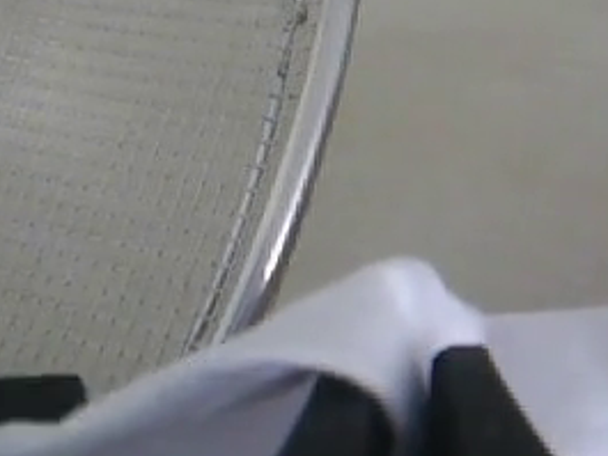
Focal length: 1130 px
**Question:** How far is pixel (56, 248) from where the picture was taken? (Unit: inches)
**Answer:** The depth is 11.7 inches.

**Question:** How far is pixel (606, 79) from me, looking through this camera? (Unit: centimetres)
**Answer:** It's roughly 24.4 centimetres from the lens.

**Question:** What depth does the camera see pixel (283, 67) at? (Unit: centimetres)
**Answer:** Somewhere near 28.2 centimetres.

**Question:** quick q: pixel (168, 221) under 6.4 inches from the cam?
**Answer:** no

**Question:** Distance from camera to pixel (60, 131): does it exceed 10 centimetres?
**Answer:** yes

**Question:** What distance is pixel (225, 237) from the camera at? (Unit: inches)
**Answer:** Roughly 10.8 inches from the viewpoint.

